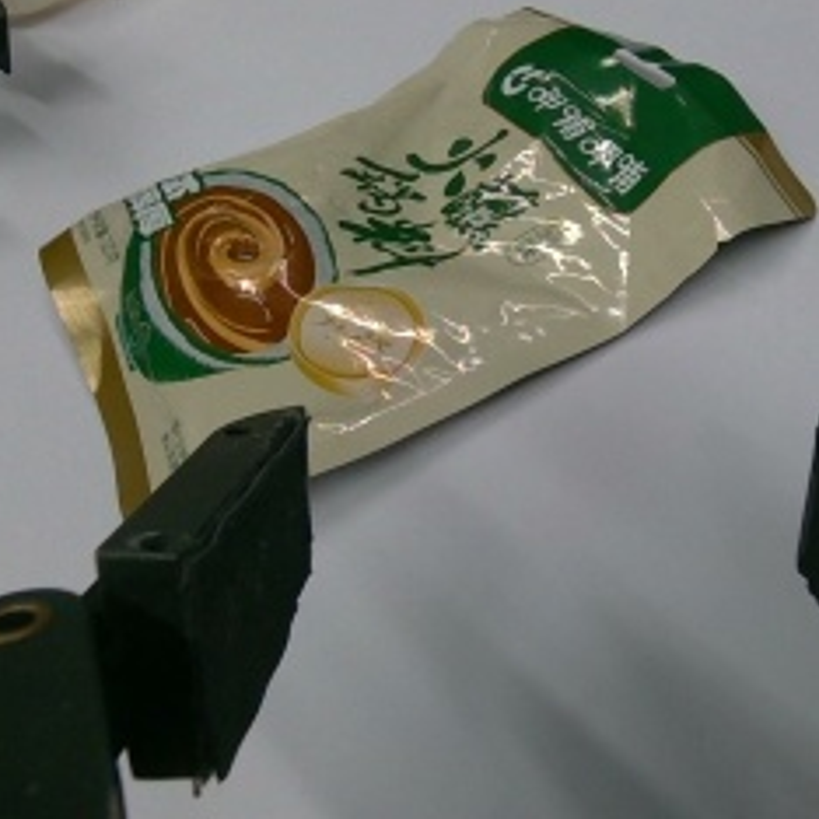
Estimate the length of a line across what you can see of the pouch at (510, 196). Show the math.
Actual size ≈ 18.0 cm
Endpoints: (98, 401), (734, 85)
Size in pixels = sqrt((734 - 98)^2 + (401 - 85)^2) = 710 px
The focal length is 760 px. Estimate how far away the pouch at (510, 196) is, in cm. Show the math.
Distance = focal length * actual size / size in pixels = 760 * 18.0 / 710 = 19.3 cm
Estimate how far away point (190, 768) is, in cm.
6.7
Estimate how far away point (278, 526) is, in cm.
8.4
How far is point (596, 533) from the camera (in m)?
0.145
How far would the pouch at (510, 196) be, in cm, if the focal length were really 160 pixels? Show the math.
Distance = focal length * actual size / size in pixels = 160 * 18.0 / 710 = 4.1 cm
